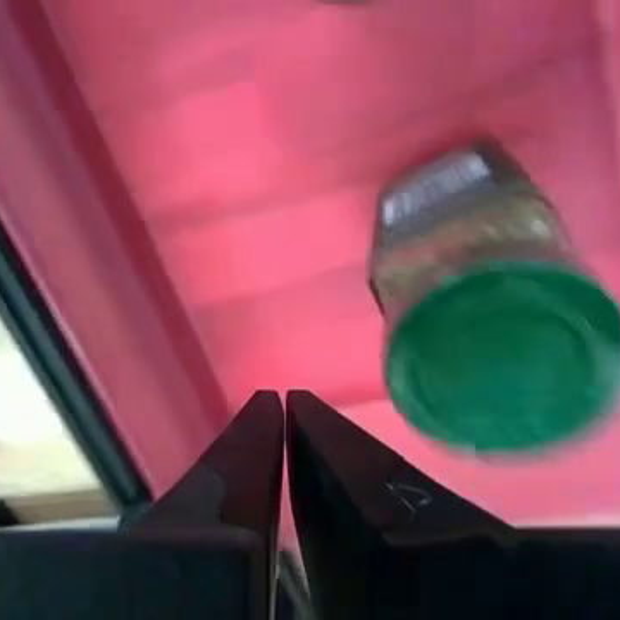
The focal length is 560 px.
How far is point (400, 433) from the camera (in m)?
0.247
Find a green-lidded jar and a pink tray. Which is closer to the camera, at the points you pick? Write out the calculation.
Green-lidded jar: pixel (508, 345), depth: about 11.0 cm
Pink tray: pixel (255, 105), depth: about 19.9 cm
Compare the depths: 11.0 < 19.9
Answer: green-lidded jar
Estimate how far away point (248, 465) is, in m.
0.073
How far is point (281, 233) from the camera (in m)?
0.218
